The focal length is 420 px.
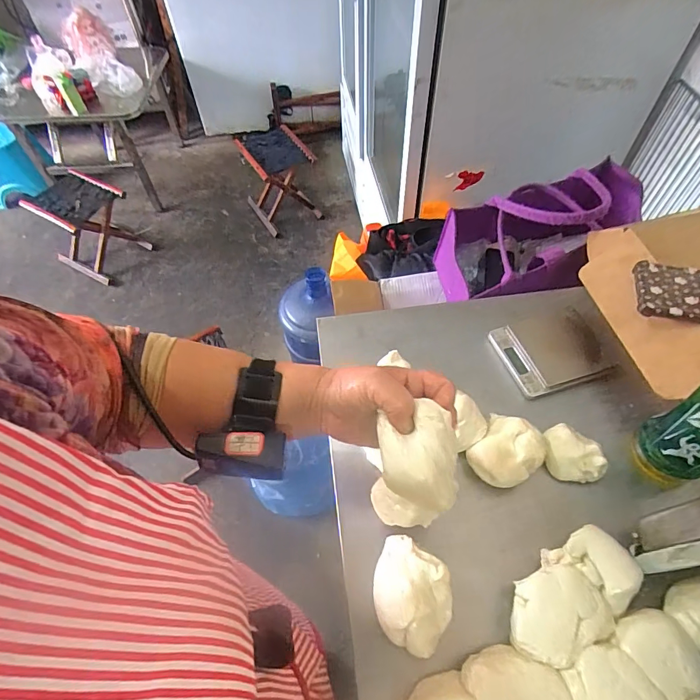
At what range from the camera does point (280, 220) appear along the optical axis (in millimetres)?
1901

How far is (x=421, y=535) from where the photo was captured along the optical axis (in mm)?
434

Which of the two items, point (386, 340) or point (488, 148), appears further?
point (488, 148)

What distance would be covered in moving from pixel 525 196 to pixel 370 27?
152.3 centimetres

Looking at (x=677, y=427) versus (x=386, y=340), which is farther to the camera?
(x=386, y=340)

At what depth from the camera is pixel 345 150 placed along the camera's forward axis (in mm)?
2176

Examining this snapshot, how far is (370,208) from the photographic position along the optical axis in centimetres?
169.5

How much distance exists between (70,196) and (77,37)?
0.675 m

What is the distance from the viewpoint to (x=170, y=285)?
5.752ft

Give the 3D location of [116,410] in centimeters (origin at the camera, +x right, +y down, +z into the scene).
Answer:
(-16.9, 4.4, 30.6)

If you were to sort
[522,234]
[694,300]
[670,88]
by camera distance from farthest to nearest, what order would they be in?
[670,88] → [522,234] → [694,300]

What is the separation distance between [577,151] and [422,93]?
16.36 inches

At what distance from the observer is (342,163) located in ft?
6.578

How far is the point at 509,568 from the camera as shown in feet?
1.383

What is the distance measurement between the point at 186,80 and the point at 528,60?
5.476 feet

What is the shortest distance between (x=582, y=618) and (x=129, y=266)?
74.85 inches

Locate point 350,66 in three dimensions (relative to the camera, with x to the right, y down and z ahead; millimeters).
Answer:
(1, -1363, 2039)

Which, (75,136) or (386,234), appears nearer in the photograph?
(386,234)

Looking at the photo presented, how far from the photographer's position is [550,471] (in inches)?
18.12

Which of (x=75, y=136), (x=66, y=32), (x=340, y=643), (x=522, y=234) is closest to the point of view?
(x=522, y=234)

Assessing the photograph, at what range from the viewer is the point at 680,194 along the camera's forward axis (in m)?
0.862

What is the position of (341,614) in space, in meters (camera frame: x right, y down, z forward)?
(-0.023, 0.688, 1.102)

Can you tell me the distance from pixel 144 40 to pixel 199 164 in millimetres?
515
